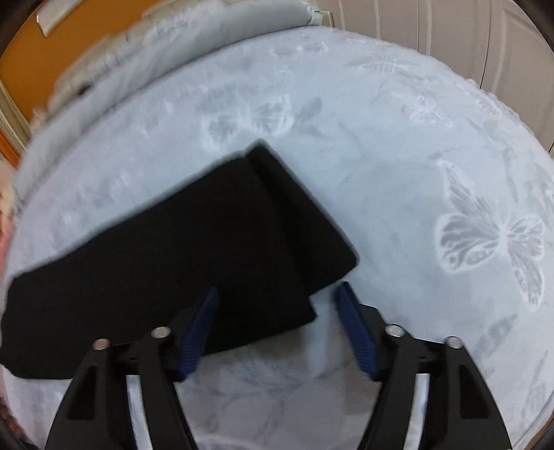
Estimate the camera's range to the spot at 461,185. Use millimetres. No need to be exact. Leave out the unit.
126
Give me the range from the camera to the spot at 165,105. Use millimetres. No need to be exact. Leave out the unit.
337
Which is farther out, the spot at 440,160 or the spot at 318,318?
spot at 440,160
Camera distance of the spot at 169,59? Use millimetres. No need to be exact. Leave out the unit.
514
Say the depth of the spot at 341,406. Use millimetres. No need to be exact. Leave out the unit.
81
